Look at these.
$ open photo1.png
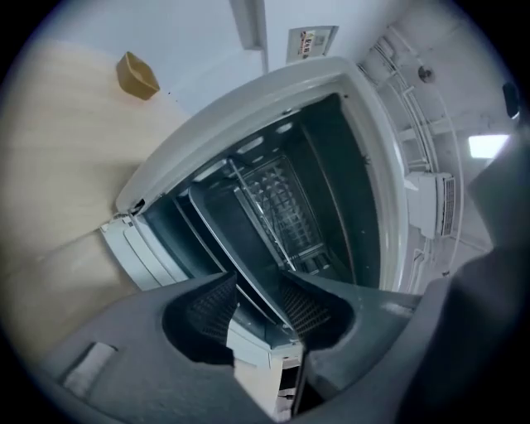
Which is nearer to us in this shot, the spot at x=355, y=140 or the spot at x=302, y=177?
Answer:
The spot at x=355, y=140
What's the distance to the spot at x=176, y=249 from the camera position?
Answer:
126mm
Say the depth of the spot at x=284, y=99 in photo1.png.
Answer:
66mm
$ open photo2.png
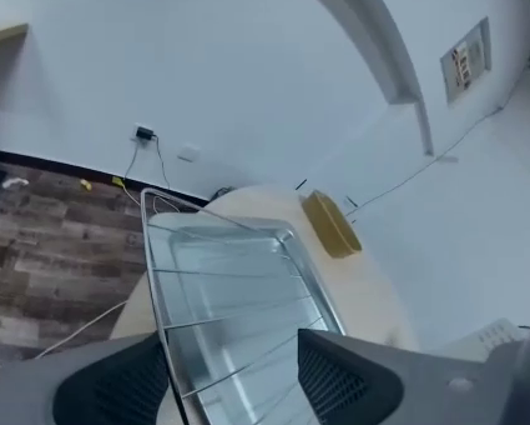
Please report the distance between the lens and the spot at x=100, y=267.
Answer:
655mm
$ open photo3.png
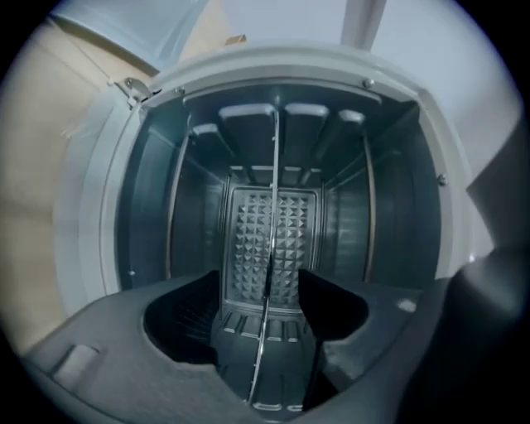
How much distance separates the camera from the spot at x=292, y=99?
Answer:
67mm
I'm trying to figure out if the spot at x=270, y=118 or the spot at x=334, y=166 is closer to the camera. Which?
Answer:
The spot at x=270, y=118
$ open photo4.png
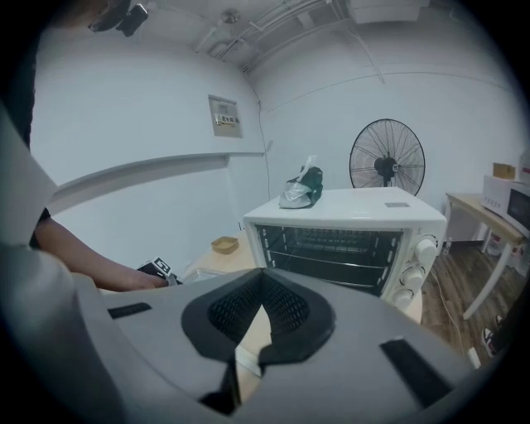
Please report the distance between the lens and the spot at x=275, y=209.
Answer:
311mm
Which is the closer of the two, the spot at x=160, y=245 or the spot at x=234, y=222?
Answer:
The spot at x=160, y=245
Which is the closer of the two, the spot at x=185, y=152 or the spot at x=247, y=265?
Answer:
The spot at x=247, y=265
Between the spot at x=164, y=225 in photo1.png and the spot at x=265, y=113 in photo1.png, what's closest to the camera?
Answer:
The spot at x=265, y=113 in photo1.png
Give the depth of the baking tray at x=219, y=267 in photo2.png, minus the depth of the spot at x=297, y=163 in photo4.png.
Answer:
-1503mm
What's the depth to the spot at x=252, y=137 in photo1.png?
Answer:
94mm
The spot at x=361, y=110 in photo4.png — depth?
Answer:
983mm
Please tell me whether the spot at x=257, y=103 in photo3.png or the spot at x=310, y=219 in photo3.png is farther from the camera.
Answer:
The spot at x=310, y=219 in photo3.png
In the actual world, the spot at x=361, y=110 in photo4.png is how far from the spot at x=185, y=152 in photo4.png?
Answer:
1939mm
